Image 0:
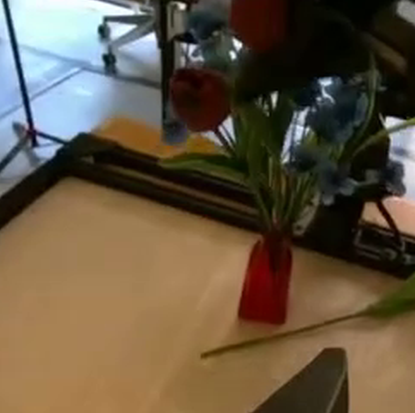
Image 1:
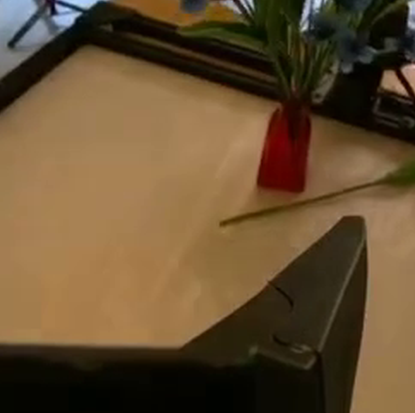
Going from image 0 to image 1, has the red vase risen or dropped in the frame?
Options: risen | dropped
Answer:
risen
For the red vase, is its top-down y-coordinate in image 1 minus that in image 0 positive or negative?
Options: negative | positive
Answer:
negative
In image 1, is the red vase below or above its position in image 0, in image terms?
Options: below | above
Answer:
above
